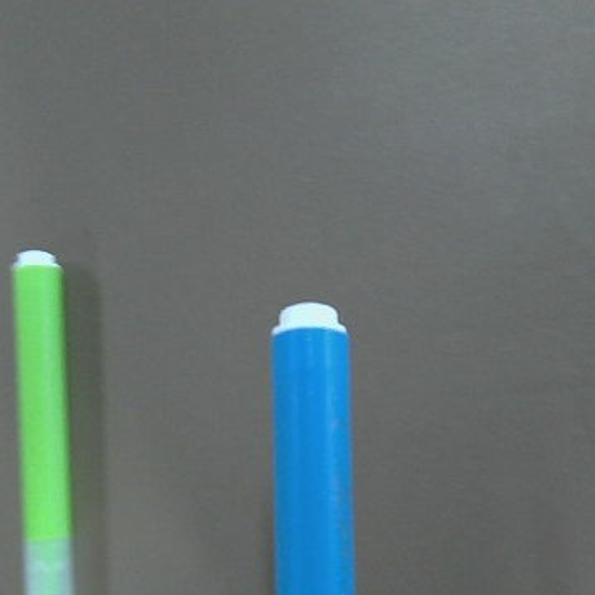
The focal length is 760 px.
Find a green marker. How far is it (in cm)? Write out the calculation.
Position in the image: (37, 272)
Opposite edges: (20, 449), (68, 447)
Size in the image = √((68 − 20)² + (449 − 447)²) = 48 px
Actual size ≈ 1.5 cm
Depth = focal length × actual size / size in the image = 760 × 1.5 / 48 = 23.8 cm
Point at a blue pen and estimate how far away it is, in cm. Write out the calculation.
Position in the image: (312, 415)
Opposite edges: (276, 550), (352, 548)
Size in the image = √((352 − 276)² + (550 − 548)²) = 76 px
Actual size ≈ 1.4 cm
Depth = focal length × actual size / size in the image = 760 × 1.4 / 76 = 14.0 cm
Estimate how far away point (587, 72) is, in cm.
23.6
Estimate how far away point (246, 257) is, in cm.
25.4
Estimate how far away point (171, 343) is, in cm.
25.6
